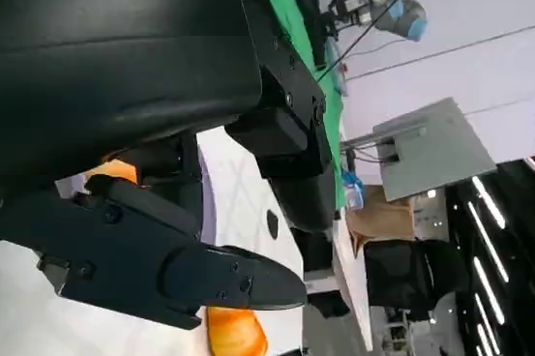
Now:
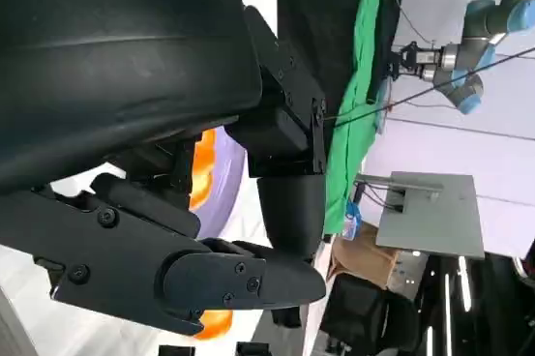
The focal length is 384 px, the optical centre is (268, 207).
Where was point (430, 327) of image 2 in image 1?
[475, 258]
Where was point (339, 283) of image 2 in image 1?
[369, 254]
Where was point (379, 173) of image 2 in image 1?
[361, 133]
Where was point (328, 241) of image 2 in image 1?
[339, 217]
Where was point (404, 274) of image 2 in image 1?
[429, 219]
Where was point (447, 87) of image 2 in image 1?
[388, 22]
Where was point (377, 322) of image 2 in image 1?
[423, 275]
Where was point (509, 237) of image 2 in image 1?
[512, 140]
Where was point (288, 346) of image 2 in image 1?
[351, 333]
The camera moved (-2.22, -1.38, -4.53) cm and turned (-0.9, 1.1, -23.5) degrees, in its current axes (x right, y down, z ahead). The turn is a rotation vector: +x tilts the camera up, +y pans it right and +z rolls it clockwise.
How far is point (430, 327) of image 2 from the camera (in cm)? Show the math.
Same point in image 1: (475, 258)
Lens distortion: small
With the camera's turn undone = (475, 258) rotated by (0.9, -1.1, 23.5) degrees = (429, 327)
Parallax in x = 429 - 430 = -1 px, too small to triangulate
Depth by eye ≈ 580.8 cm
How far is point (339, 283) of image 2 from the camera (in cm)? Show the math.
Same point in image 1: (369, 254)
Lens distortion: small
With the camera's turn undone = (369, 254) rotated by (0.9, -1.1, 23.5) degrees = (335, 282)
Parallax in x = 335 - 339 = -4 px, too small to triangulate
Depth by eye ≈ 248.6 cm
